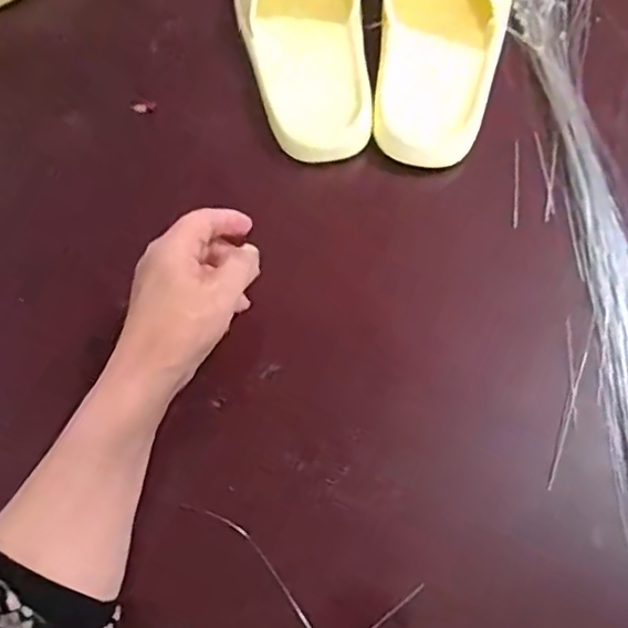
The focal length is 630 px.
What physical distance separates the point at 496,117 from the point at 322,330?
0.230 m

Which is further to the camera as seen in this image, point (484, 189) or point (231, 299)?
point (484, 189)

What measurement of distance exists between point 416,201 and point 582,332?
16.1 cm

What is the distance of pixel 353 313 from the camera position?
460mm

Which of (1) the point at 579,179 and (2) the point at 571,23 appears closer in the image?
(1) the point at 579,179

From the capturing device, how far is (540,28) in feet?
1.821

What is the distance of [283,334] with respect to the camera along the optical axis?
0.451 metres

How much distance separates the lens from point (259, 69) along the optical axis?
0.530 metres

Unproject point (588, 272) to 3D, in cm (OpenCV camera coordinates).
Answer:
(20.1, -3.0, 45.1)

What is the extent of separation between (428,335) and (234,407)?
148mm

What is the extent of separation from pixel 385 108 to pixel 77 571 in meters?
0.386

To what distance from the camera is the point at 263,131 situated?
0.518 m

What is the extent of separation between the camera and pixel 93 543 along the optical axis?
0.349 metres

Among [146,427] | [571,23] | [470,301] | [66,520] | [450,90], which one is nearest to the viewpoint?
[66,520]

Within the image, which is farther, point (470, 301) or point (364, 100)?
point (364, 100)

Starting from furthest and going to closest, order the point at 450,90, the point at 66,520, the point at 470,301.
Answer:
the point at 450,90
the point at 470,301
the point at 66,520

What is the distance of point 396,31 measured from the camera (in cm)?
52.1

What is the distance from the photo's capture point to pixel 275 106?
513mm

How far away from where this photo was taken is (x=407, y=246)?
477 millimetres

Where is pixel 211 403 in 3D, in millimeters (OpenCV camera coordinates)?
(-70, 63, 441)

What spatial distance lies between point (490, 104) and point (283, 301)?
23.9 centimetres

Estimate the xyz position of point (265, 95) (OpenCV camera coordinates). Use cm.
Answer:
(-3.6, -17.0, 52.0)

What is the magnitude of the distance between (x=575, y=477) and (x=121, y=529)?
0.286m
